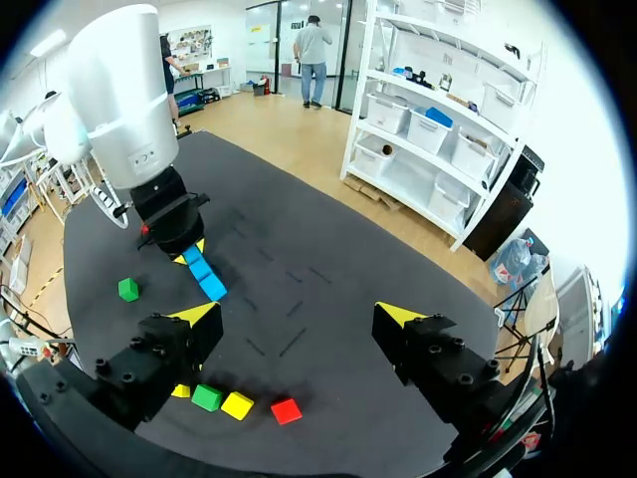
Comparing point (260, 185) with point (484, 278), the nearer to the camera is point (260, 185).
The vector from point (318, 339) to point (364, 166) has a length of 148 centimetres.
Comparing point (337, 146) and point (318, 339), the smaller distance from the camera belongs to point (318, 339).
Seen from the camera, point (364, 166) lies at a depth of 154 centimetres.
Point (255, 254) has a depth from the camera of 38 centimetres.
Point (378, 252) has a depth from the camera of 40 centimetres.
